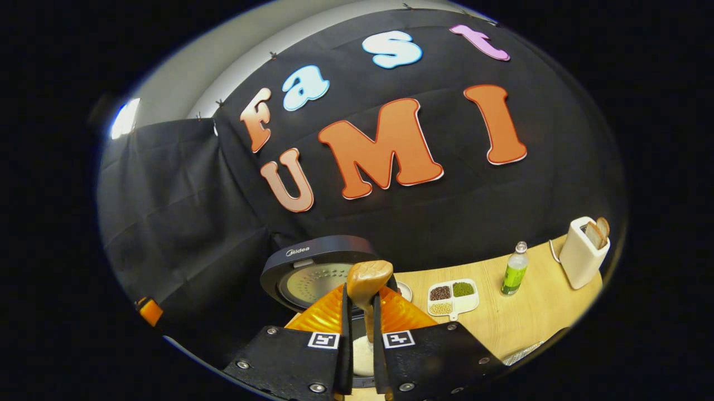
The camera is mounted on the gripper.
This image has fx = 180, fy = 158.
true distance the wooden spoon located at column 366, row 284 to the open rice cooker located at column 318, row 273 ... 19.7 cm
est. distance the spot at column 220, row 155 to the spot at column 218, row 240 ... 63.2 cm
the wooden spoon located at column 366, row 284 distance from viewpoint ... 11.0 cm
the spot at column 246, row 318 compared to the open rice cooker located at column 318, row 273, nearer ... The open rice cooker located at column 318, row 273
